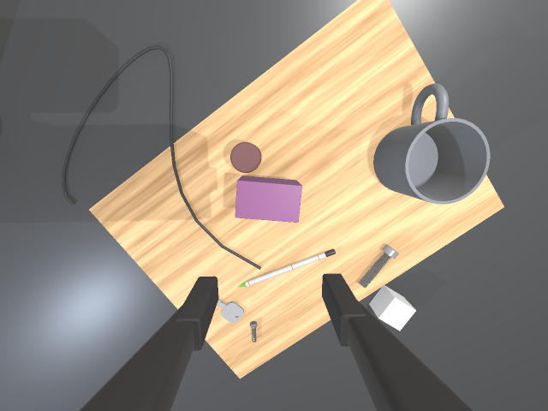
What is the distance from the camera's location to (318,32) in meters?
0.300

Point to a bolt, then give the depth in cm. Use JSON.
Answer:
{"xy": [378, 265], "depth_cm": 34.0}

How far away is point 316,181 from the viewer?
332 mm

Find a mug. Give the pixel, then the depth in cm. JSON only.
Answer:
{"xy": [434, 156], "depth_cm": 32.5}

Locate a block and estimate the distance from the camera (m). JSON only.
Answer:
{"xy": [268, 199], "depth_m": 0.278}

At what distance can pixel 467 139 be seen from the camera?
0.877 ft

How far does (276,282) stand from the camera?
35.7 cm

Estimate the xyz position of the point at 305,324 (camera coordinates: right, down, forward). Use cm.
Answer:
(4.3, 16.3, 37.0)

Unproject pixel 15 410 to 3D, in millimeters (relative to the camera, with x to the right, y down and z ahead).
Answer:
(-371, 295, 387)

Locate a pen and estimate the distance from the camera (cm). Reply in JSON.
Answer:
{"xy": [288, 268], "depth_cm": 34.6}

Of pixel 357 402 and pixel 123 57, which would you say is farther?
pixel 357 402

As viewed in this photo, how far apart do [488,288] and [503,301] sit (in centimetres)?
3.0

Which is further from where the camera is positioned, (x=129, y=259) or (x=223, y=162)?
(x=129, y=259)

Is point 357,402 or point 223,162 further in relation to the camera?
point 357,402

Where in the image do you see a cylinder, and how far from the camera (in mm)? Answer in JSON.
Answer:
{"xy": [246, 157], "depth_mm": 289}

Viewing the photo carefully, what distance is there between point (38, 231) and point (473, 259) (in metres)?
0.559

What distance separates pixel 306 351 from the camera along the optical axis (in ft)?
1.242

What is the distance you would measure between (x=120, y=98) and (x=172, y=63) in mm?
73

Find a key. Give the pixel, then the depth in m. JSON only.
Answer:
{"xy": [231, 311], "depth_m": 0.360}

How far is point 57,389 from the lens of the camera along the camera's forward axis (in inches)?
15.04

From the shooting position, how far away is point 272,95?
12.26 inches

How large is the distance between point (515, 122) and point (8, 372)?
0.739m

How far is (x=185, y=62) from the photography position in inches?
11.93
